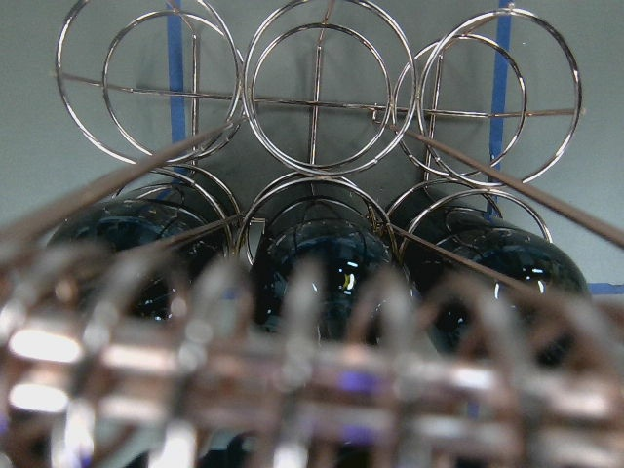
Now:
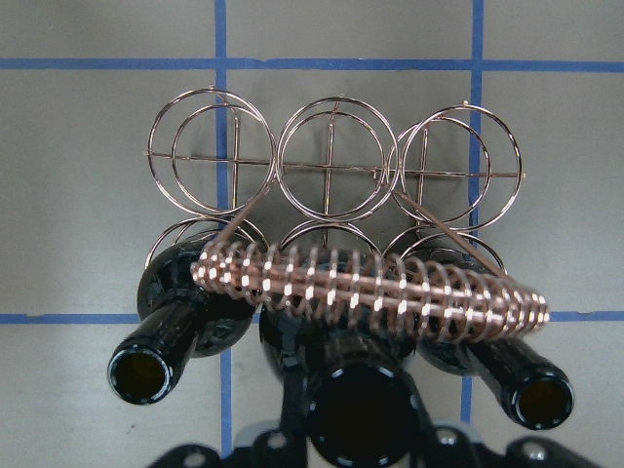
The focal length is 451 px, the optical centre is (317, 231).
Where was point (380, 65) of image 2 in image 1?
out of view
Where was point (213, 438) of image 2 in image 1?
hidden
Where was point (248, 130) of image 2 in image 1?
[210, 53]
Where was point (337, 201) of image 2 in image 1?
[327, 148]
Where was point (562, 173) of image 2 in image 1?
[604, 114]
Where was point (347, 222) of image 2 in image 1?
[340, 175]
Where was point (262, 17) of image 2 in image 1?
out of view
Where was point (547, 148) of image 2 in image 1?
[588, 83]
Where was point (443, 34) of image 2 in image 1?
out of view
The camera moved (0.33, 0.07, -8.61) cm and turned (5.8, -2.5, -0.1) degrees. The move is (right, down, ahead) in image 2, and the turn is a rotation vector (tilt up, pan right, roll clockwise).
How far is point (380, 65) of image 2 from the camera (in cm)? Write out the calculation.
In image 1: out of view, so can't triangulate
Estimated depth ≈ 41.6 cm
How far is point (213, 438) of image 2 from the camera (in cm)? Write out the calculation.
In image 1: hidden, so can't triangulate
Estimated depth ≈ 44.7 cm
